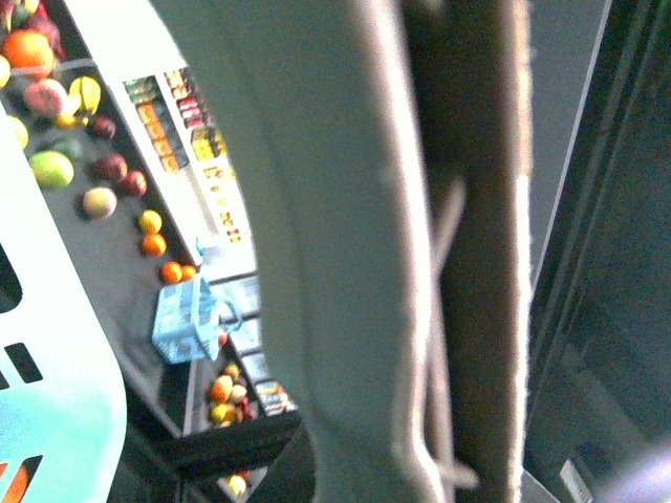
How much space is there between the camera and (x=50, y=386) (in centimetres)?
19.7

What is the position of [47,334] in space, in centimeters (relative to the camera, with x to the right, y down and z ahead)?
(-13.0, 3.6, 18.8)

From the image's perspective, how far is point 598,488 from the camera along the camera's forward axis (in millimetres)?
74

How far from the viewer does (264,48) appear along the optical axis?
42 millimetres

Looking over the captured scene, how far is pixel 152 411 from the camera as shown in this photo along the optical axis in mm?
70

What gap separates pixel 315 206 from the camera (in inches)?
1.85

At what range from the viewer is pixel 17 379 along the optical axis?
0.640ft

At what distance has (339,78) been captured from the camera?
0.135 ft

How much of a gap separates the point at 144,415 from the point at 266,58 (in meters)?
0.059

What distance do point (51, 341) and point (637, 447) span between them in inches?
8.53

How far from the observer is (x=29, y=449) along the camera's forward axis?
0.206 metres

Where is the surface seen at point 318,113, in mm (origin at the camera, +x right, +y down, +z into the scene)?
(-2, -14, 42)

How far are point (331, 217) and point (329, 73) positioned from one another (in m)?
0.015

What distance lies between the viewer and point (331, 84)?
0.041 m

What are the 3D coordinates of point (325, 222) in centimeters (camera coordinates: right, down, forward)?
(-0.1, -0.4, 4.8)
